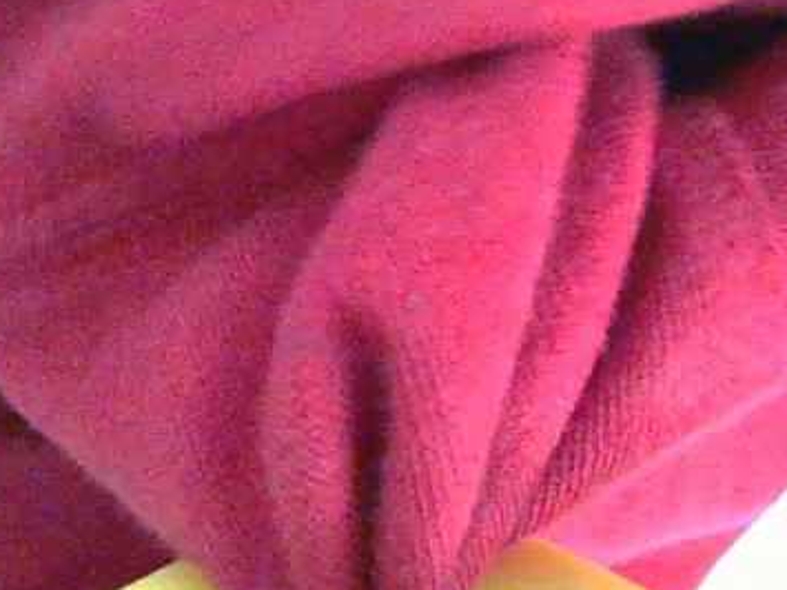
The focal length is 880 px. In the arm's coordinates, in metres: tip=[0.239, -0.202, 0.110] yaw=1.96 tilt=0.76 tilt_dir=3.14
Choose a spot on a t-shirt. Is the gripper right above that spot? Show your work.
T-shirt: at (420, 353)
Spot straight below the gripper: (229, 493)
Gap right in the image ≈ -0.010 m, after correcting for the viewing angle (in raw pixels, the point is right of the landing spot)
Gap up in the image ≈ 0.018 m
Image right, in the arm's axes = (cos(yaw), sin(yaw)) = (cos(1.96), sin(1.96)) = (-0.379, 0.925)
Image up, in the arm's axes = (-sin(yaw), cos(yaw)) = (-0.925, -0.379)
Move = gap right × image right + gap up × image up = -0.010 × (-0.379, 0.925) + 0.018 × (-0.925, -0.379) = (-0.013, -0.016) m
Goal = tip + move = (0.239, -0.202) + (-0.013, -0.016) = (0.226, -0.218) m
Length of the move = √((-0.013)² + (-0.016)²) = 0.021 m
Lined up (within 0.02 m)? 0.021 ≥ 0.02, so no
